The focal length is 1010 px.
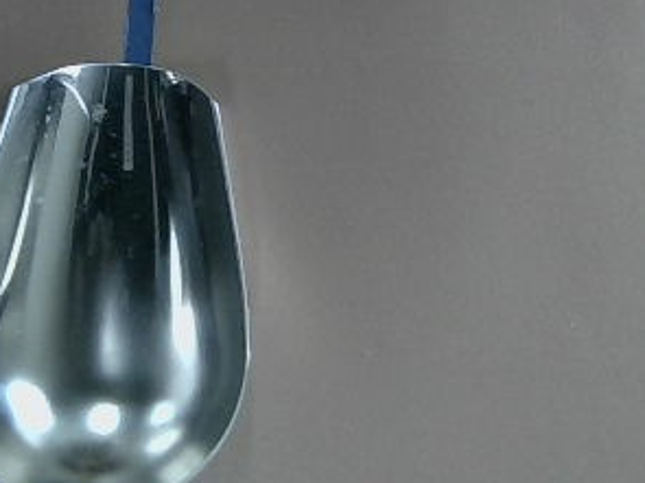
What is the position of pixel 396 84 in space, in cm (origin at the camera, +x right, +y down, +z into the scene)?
(2.7, -5.6, 36.1)

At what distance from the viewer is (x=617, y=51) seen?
1.191 feet

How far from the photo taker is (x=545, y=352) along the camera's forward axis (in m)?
0.372

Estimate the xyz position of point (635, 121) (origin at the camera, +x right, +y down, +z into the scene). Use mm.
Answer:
(111, -43, 366)

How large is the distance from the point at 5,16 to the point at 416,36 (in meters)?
0.148

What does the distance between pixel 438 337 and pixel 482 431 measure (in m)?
0.037

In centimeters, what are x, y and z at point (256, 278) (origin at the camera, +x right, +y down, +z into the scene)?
(-2.4, 1.3, 36.7)

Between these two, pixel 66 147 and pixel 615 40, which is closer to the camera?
pixel 66 147

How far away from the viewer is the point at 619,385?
1.227ft

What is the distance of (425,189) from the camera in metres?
0.364

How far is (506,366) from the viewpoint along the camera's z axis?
1.218ft

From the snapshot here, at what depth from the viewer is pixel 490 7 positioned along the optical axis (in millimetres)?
360

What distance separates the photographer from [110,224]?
0.337m

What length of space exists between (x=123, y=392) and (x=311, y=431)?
74 mm

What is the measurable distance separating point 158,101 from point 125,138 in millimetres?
17

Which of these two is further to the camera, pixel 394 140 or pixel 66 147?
pixel 394 140

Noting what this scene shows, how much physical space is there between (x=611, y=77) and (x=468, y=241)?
7.7 centimetres

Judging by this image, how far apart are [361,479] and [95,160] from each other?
148 millimetres

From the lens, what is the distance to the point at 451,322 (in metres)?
0.369

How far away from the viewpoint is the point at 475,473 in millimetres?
374

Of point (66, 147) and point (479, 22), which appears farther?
point (479, 22)
